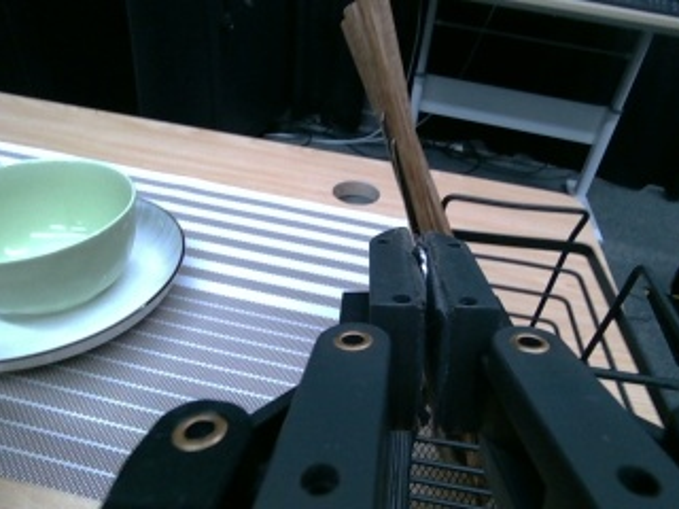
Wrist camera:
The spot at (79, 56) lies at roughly 139.9 cm from the camera.
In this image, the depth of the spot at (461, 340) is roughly 7.7 cm.
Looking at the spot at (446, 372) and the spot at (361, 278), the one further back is the spot at (361, 278).
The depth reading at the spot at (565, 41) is 166.6 cm.
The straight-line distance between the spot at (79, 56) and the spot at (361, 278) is 141.7 cm.
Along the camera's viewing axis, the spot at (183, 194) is 45.7 cm out.
